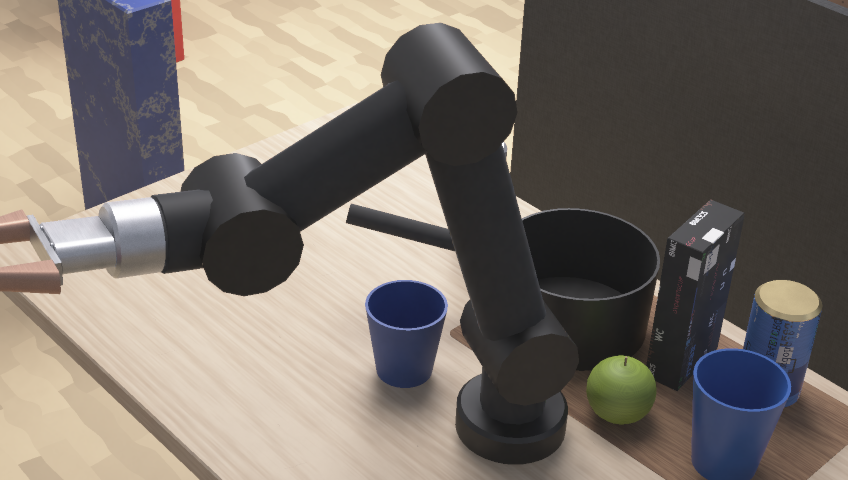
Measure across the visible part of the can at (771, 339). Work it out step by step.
Actual size ≈ 6.5 cm
Edges: (746, 333), (811, 350)
Size in pixels = √((811 - 746)² + (350 - 333)²) = 67 px
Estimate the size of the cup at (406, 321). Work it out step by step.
Actual size ≈ 11.0 cm
Edges: (406, 280), (406, 387)
Size in pixels = 387 - 280 = 107 px
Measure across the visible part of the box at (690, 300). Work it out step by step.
Actual size ≈ 19.9 cm
Edges: (673, 388), (711, 200)
Size in pixels = √((711 - 673)² + (388 - 200)²) = 192 px
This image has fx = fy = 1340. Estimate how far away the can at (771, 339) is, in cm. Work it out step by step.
Distance = focal length · actual size / size in pixels = 1340 · 6.5 / 67 = 130.0 cm
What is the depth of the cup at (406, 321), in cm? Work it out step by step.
Distance = focal length · actual size / size in pixels = 1340 · 11.0 / 107 = 137.8 cm
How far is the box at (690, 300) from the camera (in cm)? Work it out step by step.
Distance = focal length · actual size / size in pixels = 1340 · 19.9 / 192 = 138.9 cm
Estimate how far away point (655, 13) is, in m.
1.866
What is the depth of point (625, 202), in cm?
204.9
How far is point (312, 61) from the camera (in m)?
3.428
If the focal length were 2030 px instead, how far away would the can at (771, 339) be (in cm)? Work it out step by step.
Distance = focal length · actual size / size in pixels = 2030 · 6.5 / 67 = 196.9 cm
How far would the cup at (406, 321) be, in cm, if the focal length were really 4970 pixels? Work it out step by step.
Distance = focal length · actual size / size in pixels = 4970 · 11.0 / 107 = 510.9 cm
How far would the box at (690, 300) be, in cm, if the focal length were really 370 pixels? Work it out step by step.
Distance = focal length · actual size / size in pixels = 370 · 19.9 / 192 = 38.3 cm
